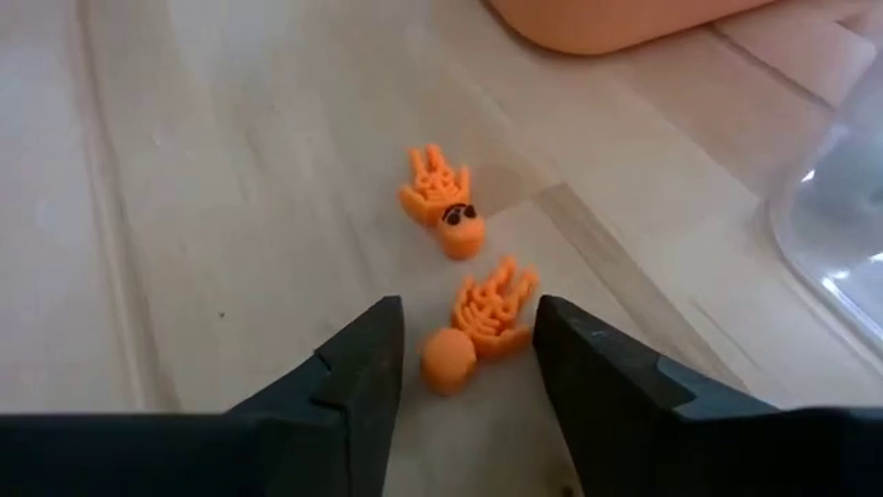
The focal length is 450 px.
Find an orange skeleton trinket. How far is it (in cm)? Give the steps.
Pixel: (483, 336)
Opposite edges: (445, 394), (515, 281)
Span in pixels = √((515 - 445)² + (394 - 281)²) = 133 px
Actual span ≈ 3.2 cm
Depth = focal length · actual span / span in pixels = 450 · 3.2 / 133 = 10.8 cm
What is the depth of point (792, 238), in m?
0.12
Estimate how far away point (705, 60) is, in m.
0.16
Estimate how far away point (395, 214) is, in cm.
12.8
